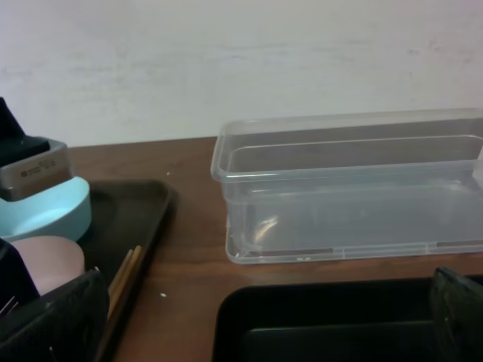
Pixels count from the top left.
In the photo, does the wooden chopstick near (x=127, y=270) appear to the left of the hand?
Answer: Yes.
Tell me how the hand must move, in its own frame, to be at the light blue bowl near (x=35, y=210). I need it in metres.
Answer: Left by 0.286 meters, then down by 0.134 meters, then forward by 0.280 meters.
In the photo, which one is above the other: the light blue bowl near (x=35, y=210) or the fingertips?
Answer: The light blue bowl near (x=35, y=210).
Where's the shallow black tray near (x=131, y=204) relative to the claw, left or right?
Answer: Left.
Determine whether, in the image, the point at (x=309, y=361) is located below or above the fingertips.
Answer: Below.
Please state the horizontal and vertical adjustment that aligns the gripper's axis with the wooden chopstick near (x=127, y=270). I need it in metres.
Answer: Left by 0.134 meters, then down by 0.145 meters.
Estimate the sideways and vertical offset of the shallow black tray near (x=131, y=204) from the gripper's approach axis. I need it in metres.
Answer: Left by 0.176 meters, then down by 0.139 meters.
